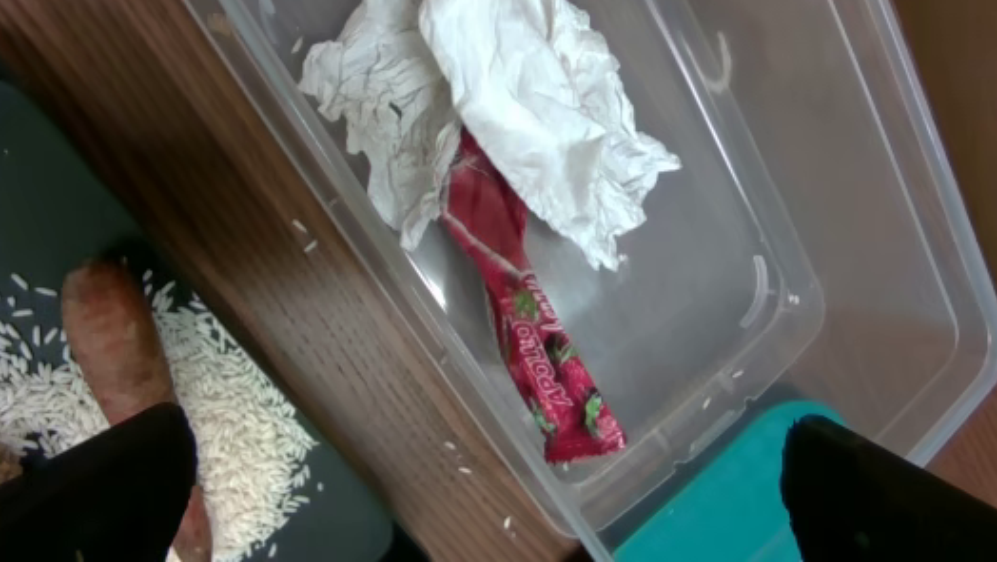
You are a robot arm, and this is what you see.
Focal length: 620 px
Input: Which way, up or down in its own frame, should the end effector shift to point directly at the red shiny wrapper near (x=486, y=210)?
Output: down
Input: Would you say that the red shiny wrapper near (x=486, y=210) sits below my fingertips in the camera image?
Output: no
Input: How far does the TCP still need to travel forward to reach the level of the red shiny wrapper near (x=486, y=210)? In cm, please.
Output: 15.0 centimetres
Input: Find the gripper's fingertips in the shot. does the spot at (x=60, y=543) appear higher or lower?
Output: lower
